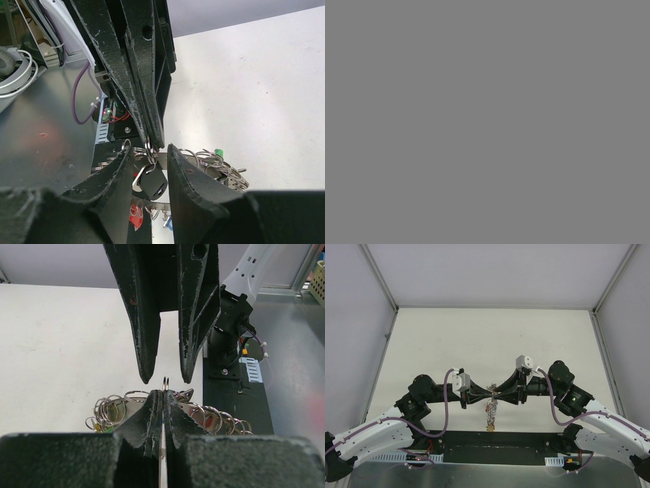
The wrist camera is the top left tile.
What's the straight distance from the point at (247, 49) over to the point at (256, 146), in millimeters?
Roughly 302 millimeters in a straight line.
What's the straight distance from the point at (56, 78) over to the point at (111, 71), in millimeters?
Roughly 619 millimeters in a straight line.
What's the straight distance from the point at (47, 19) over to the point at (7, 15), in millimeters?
Roughly 117 millimeters in a straight line.
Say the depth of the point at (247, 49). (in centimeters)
Depth: 59.7 centimeters.
